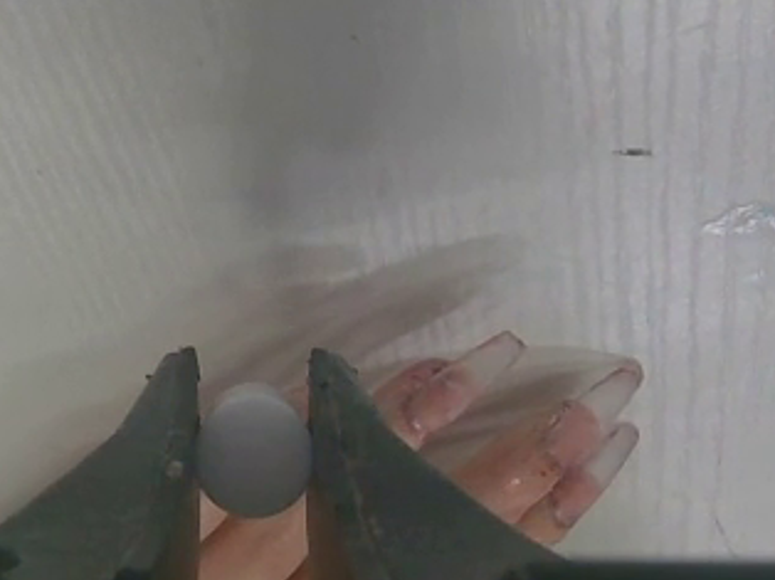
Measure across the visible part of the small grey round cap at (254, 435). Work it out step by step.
Real size ≈ 1.8 cm
Edge pixels: (254, 383), (254, 519)
Size in the image = 519 − 383 = 136 px
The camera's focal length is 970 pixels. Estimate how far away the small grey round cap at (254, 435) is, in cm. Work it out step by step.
Depth = focal length × real size ÷ size in the image = 970 × 1.8 ÷ 136 = 12.8 cm
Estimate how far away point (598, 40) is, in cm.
14.0
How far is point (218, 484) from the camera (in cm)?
12.4
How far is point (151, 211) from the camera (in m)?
0.173
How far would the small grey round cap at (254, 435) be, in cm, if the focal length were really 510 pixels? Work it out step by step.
Depth = focal length × real size ÷ size in the image = 510 × 1.8 ÷ 136 = 6.8 cm
